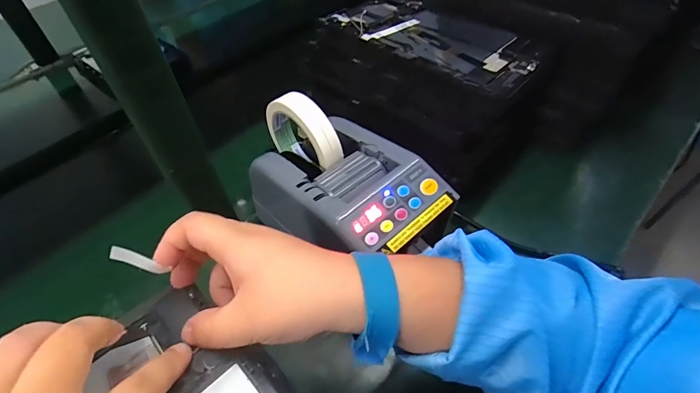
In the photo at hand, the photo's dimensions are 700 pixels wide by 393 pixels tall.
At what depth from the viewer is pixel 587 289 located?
0.24 m

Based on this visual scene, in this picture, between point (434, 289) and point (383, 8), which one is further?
point (383, 8)

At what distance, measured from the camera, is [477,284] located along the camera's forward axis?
210 millimetres

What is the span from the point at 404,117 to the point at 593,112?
253 mm

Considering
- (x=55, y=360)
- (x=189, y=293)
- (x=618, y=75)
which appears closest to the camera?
(x=55, y=360)

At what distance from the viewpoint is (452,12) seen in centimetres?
51.8

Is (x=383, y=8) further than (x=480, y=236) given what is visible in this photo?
Yes

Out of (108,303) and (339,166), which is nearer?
(339,166)

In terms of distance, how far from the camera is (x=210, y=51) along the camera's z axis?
119.8cm

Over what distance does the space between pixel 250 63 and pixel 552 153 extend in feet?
3.35

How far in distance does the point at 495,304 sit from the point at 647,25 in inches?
15.50

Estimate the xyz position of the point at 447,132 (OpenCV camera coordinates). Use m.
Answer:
(0.107, -0.071, 0.420)

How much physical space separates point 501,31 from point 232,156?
0.57 metres

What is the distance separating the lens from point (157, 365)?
19.0 centimetres

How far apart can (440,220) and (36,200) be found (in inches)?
21.68

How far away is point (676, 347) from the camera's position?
0.693 feet

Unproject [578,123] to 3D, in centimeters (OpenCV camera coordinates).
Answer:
(29.8, -9.5, 50.2)

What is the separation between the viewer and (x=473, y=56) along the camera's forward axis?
16.36 inches

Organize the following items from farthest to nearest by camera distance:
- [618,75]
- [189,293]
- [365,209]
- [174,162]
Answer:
[618,75] → [174,162] → [365,209] → [189,293]

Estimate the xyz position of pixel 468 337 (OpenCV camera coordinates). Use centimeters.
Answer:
(6.3, 7.5, 20.5)

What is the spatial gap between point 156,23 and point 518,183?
115.7 cm

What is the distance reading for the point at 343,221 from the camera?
0.977 feet

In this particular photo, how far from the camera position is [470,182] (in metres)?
0.44
